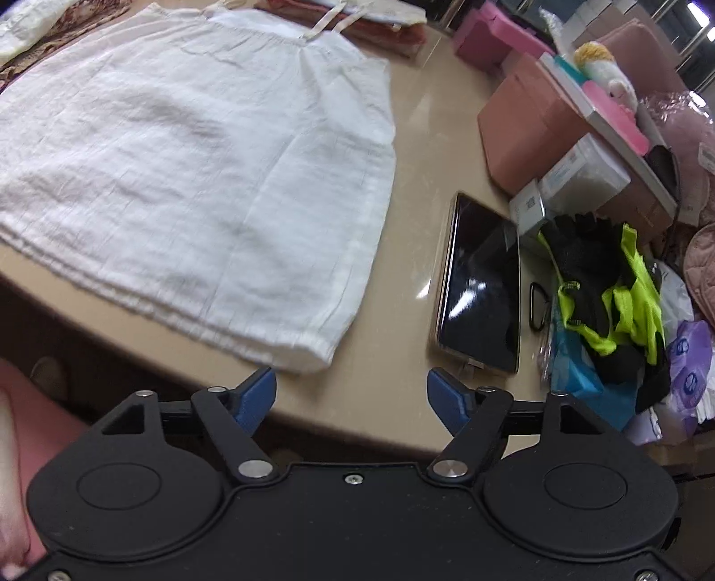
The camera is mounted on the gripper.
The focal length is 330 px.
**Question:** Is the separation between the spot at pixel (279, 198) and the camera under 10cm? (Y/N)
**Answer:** N

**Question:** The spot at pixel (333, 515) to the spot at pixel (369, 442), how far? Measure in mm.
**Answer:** It comes to 154mm.

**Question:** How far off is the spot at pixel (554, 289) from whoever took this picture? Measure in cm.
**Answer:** Depth: 29.3cm.

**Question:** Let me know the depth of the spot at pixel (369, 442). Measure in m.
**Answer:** The spot at pixel (369, 442) sits about 0.187m away.

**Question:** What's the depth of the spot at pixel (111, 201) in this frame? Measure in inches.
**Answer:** Approximately 7.2in.

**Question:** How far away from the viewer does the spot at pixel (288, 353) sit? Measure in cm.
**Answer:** Around 18.6cm.

